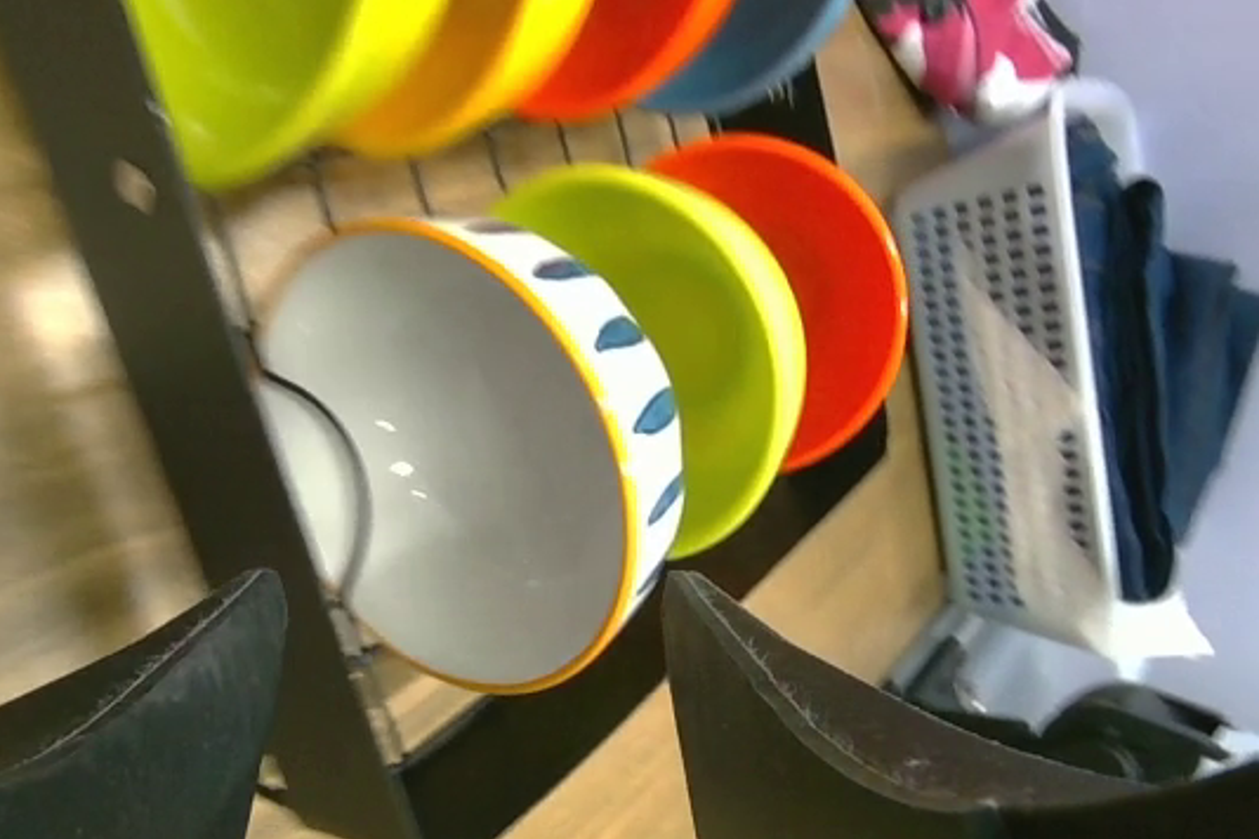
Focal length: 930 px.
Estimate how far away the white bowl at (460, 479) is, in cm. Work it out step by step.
Actual size ≈ 10.4 cm
Opposite edges: (408, 217), (562, 680)
Apparent size = sqrt((562 - 408)^2 + (680 - 217)^2) = 488 px
Depth = focal length * actual size / apparent size = 930 * 10.4 / 488 = 19.8 cm
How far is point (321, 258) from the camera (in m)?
0.206
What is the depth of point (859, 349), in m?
0.293
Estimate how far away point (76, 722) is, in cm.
8.7
